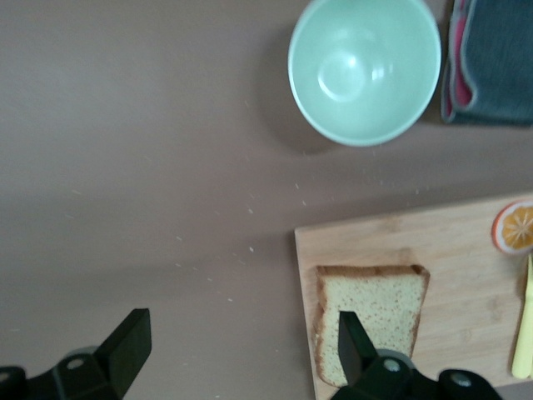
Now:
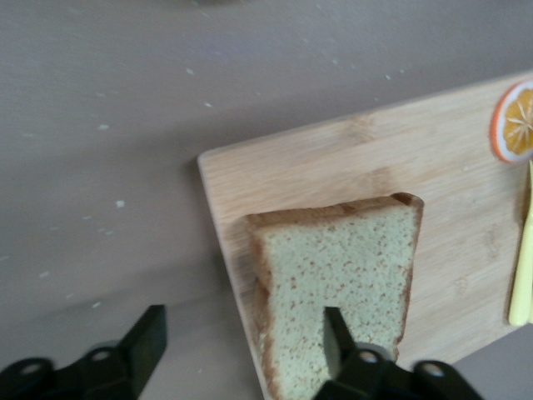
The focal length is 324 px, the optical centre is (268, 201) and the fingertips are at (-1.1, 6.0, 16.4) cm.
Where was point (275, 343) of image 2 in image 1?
[324, 342]
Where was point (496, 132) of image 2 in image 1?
[496, 233]
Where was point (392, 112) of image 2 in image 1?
[415, 215]
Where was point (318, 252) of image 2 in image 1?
[356, 293]
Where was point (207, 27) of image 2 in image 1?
[309, 164]
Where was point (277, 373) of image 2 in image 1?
[323, 361]
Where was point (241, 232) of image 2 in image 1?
[313, 274]
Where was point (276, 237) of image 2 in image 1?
[331, 281]
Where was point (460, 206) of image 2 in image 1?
[466, 278]
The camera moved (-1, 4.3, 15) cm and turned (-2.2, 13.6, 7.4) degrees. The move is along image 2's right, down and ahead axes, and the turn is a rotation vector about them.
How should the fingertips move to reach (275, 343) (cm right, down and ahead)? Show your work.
Same point in image 1: (324, 342)
Lens distortion: small
Corrected for the turn = (324, 342) rotated by (2.2, -13.6, -7.4) degrees = (263, 322)
Shift in y = 322 - 343 = -21 px
Pixels from centre = 322 - 201 = 121 px
Depth = (focal length * move down - pixels from centre * move ahead) / shift = (324 * 4.3 - 121 * 15) / (-21) = (1393.2 - 1815) / (-21) = -421.8 / (-21) = 20.1 cm
Right of the camera = (x - centre x) * depth / focal length = (275 - 268) * 20.1 / 324 = 0.4 cm
Down from the camera = (y - centre y) * depth / focal length = (343 - 201) * 20.1 / 324 = 8.8 cm
Offset = (right, down, depth) - fingertips = (0.4, 8.8, 20.1) - (-1.1, 6.0, 16.4) = (1.5, 2.8, 3.7) cm
Would closing now pinch that exact spot? no
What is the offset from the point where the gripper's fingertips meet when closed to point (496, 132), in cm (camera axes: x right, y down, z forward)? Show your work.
Same point in image 1: (496, 233)
Lens distortion: small
Corrected for the turn = (496, 233) rotated by (2.2, -13.6, -7.4) degrees = (397, 196)
Shift in x = 397 - 496 = -99 px
Pixels from centre = 397 - 268 = 129 px
Depth = (focal length * move right - pixels from centre * move ahead) / shift = (324 * (-1) - 129 * 15) / (-99) = (-324 - 1935) / (-99) = -2259 / (-99) = 22.8 cm
Right of the camera ≈ 16.3 cm
Down from the camera ≈ -4.9 cm
Offset = (right, down, depth) - fingertips = (16.3, -4.9, 22.8) - (-1.1, 6.0, 16.4) = (17.4, -10.9, 6.4) cm
Would closing now pinch that exact spot? no
